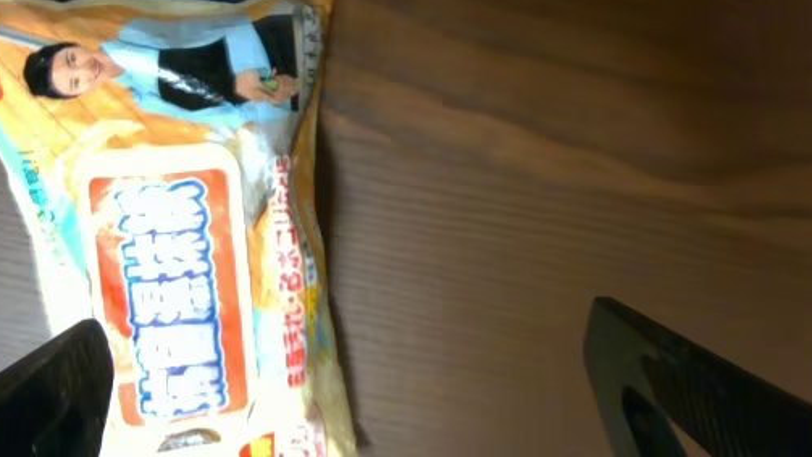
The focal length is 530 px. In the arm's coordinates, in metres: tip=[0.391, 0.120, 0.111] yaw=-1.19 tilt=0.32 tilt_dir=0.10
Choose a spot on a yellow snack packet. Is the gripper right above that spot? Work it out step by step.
Yellow snack packet: at (142, 84)
Spot straight below the gripper: (310, 226)
Offset right in the picture ≈ -0.054 m
Offset up in the picture ≈ 0.051 m
Picture right, in the arm's axes = (cos(yaw), sin(yaw)) = (cos(-1.19), sin(-1.19)) = (0.372, -0.928)
Picture up, in the arm's axes = (-sin(yaw), cos(yaw)) = (0.928, 0.372)
Move = offset right × picture right + offset up × picture up = -0.054 × (0.372, -0.928) + 0.051 × (0.928, 0.372) = (0.027, 0.069) m
New position = tip + move = (0.391, 0.120) + (0.027, 0.069) = (0.418, 0.189) m
Distance to move = √(0.027² + 0.069²) = 0.074 m
Lined up (within 0.02 m)? 0.074 ≥ 0.02, so no
